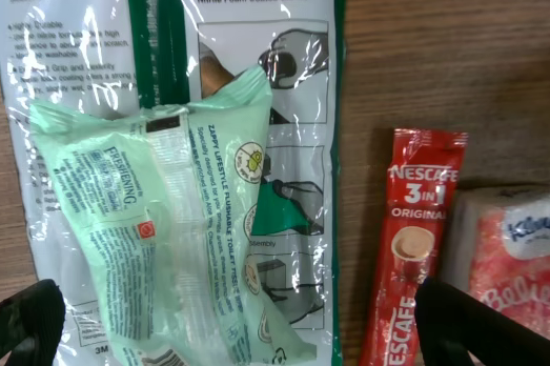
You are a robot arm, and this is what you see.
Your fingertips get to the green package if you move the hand 2.7 cm to the left, 2.5 cm up and 3.0 cm forward.
